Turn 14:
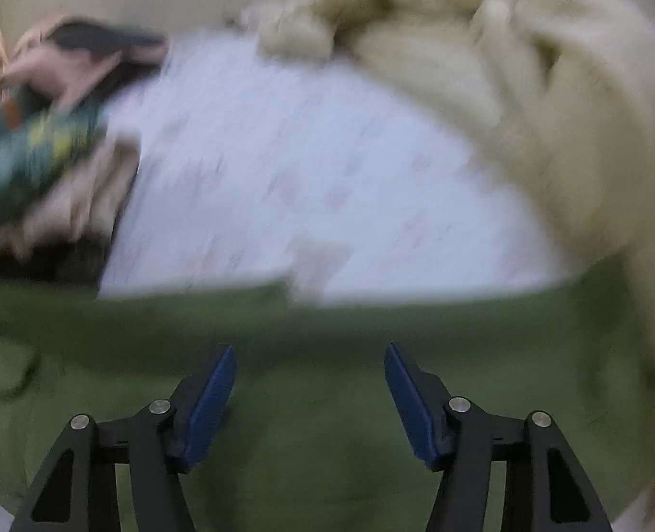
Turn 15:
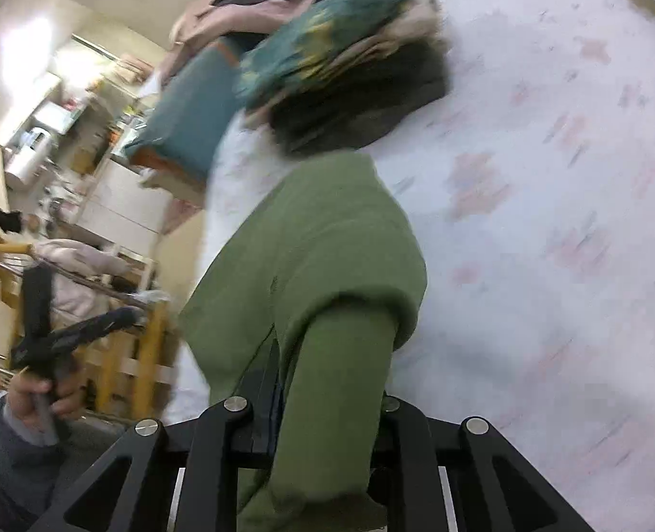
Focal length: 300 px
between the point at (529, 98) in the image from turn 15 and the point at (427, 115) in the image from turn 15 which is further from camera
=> point at (427, 115) in the image from turn 15
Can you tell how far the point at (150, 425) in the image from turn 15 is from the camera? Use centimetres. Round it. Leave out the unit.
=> 6
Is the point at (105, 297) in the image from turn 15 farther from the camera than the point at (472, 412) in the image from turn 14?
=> Yes
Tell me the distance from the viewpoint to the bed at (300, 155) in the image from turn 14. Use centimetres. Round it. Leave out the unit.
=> 32
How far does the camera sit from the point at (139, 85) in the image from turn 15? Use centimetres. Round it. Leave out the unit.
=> 216
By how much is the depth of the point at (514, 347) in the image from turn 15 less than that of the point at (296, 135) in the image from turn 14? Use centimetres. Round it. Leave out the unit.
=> 19
